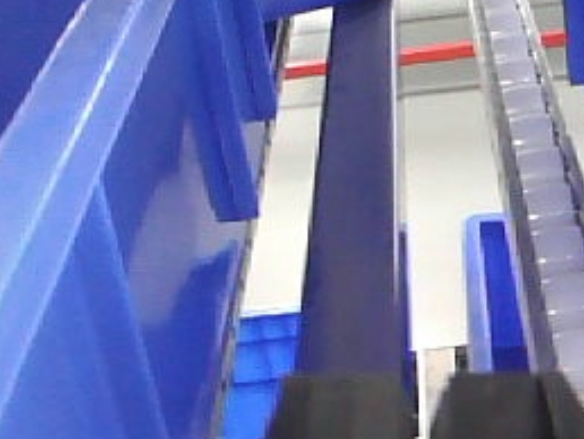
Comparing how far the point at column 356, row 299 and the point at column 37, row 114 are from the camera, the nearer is the point at column 37, row 114.
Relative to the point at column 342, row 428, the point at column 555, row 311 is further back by 353 millimetres.
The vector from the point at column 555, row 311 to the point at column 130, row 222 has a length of 208 millimetres.
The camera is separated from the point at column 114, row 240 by 285 millimetres.
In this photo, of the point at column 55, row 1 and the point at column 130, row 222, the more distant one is the point at column 55, row 1.
